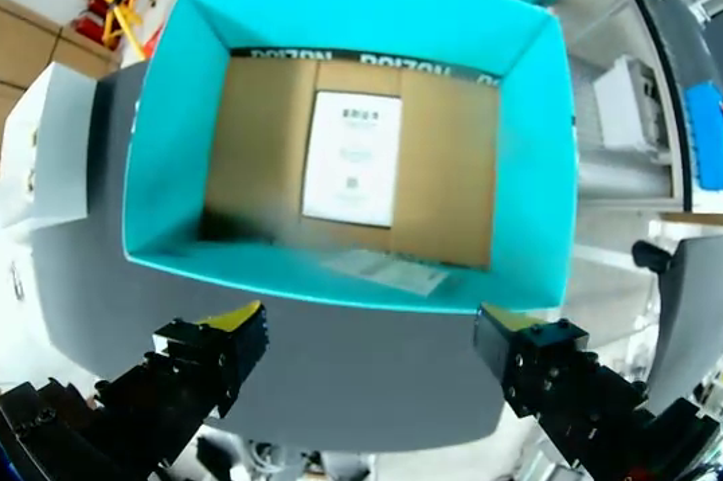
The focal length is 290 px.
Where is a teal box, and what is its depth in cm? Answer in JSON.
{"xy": [547, 186], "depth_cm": 23.5}
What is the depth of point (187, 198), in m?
0.294
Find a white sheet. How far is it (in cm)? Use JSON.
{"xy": [355, 156], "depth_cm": 34.3}
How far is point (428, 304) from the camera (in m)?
0.198
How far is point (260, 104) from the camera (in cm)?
33.8
